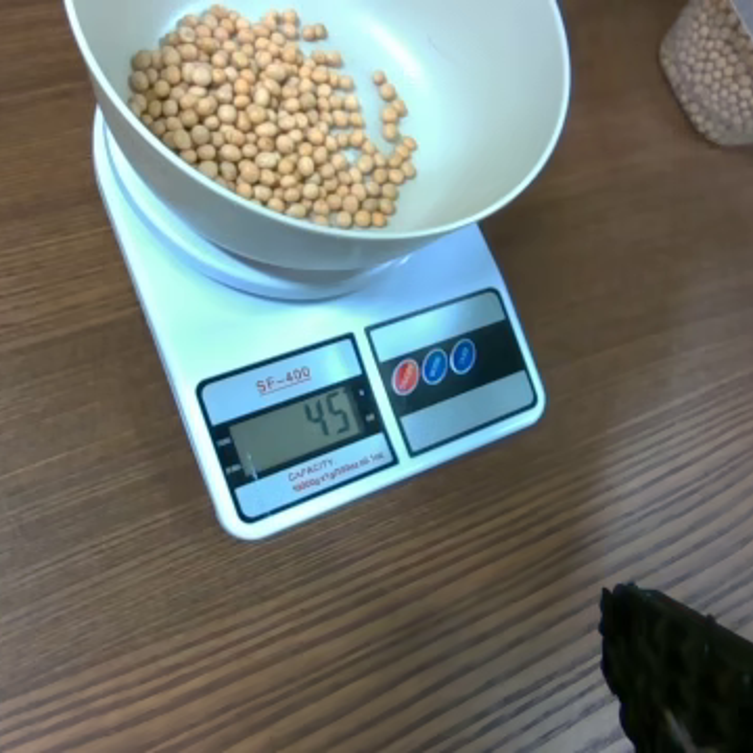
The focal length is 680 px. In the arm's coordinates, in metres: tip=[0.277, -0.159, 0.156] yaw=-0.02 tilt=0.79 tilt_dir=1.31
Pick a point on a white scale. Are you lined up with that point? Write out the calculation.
White scale: at (352, 375)
Going straight down, the gripper lands at: (195, 601)
Gap right in the image ≈ 0.054 m
Gap up in the image ≈ 0.085 m
Image right, in the arm's axes = (cos(yaw), sin(yaw)) = (cos(-0.02), sin(-0.02)) = (1.000, -0.020)
Image up, in the arm's axes = (-sin(yaw), cos(yaw)) = (0.020, 1.000)
Move = gap right × image right + gap up × image up = 0.054 × (1.000, -0.020) + 0.085 × (0.020, 1.000) = (0.056, 0.084) m
Goal = tip + move = (0.277, -0.159) + (0.056, 0.084) = (0.333, -0.075) m
Length of the move = √(0.056² + 0.084²) = 0.101 m
Lined up (within 0.02 m)? 0.101 ≥ 0.02, so no
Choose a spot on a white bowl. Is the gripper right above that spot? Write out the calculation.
White bowl: at (473, 55)
Going straight down, the gripper lands at: (195, 601)
Gap right in the image ≈ 0.090 m
Gap up in the image ≈ 0.204 m
Image right, in the arm's axes = (cos(yaw), sin(yaw)) = (cos(-0.02), sin(-0.02)) = (1.000, -0.020)
Image up, in the arm's axes = (-sin(yaw), cos(yaw)) = (0.020, 1.000)
Move = gap right × image right + gap up × image up = 0.090 × (1.000, -0.020) + 0.204 × (0.020, 1.000) = (0.094, 0.202) m
Goal = tip + move = (0.277, -0.159) + (0.094, 0.202) = (0.371, 0.043) m
Length of the move = √(0.094² + 0.202²) = 0.223 m
Lined up (within 0.02 m)? 0.223 ≥ 0.02, so no
